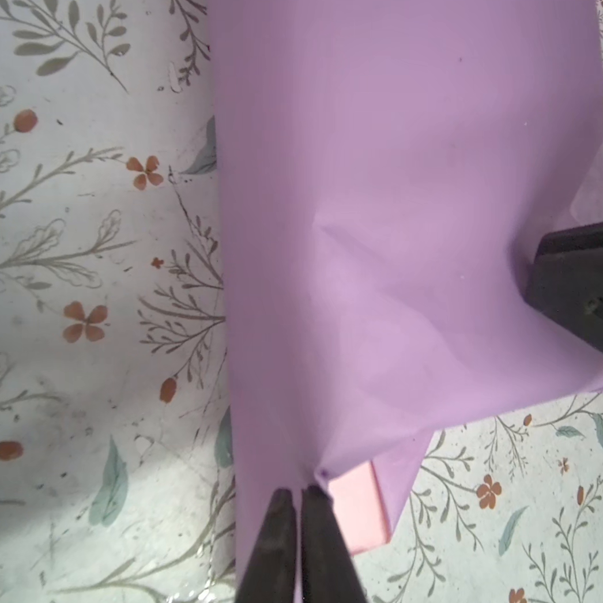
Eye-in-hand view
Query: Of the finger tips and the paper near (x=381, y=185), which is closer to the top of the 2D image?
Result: The paper near (x=381, y=185).
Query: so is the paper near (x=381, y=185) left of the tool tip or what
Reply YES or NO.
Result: NO.
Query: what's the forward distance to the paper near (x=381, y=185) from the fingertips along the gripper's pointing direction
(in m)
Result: Approx. 0.034 metres.
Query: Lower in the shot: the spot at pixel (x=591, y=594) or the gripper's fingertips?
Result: The spot at pixel (x=591, y=594).
